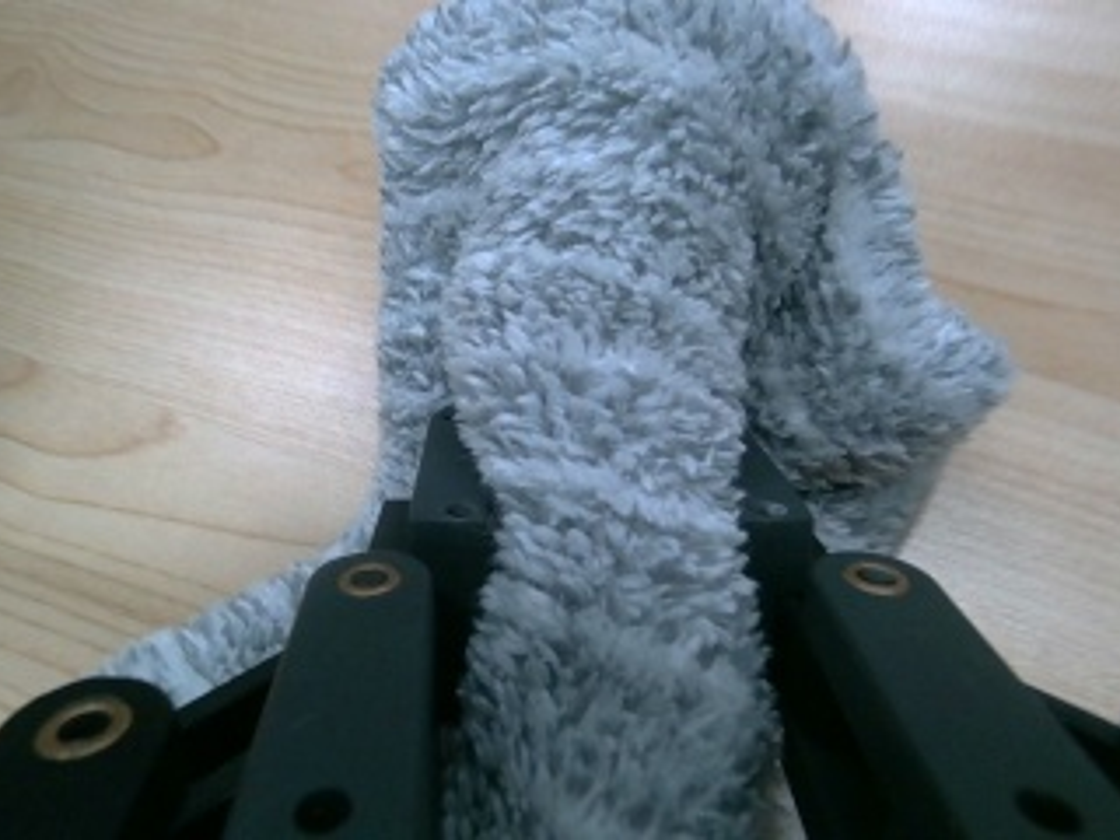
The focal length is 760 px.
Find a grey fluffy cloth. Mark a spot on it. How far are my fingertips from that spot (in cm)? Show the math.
Where the fingertips would meet: pixel (575, 463), depth ≈ 11.2 cm
Grey fluffy cloth: pixel (656, 281), depth ≈ 7.7 cm
Forward = object depth - fingertip depth = 7.7 - 11.2 = -3.5 cm
Right of the fingertips ≈ 0.5 cm
Down from the fingertips ≈ -2.0 cm
Straight-line distance = √(forward² + right² + down²) = √((-3.5)² + 0.5² + (-2.0)²) = 4.1 cm
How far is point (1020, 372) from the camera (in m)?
0.120
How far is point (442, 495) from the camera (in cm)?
7.9
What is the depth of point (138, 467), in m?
0.138
